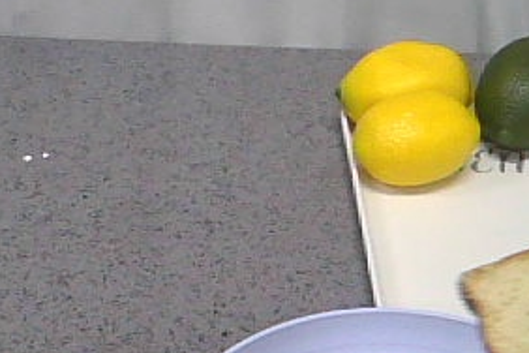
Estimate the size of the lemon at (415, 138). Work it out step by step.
Actual size ≈ 7.8 cm
Endpoints: (353, 151), (478, 126)
Size in the image = √((478 - 353)² + (151 - 126)²) = 127 px
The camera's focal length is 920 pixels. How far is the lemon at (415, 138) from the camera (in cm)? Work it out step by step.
Depth = focal length · actual size / size in the image = 920 · 7.8 / 127 = 56.5 cm
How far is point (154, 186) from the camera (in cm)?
58.0
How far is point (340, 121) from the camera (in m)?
0.652
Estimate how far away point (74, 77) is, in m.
0.686
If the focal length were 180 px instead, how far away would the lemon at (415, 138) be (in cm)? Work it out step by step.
Depth = focal length · actual size / size in the image = 180 · 7.8 / 127 = 11.1 cm
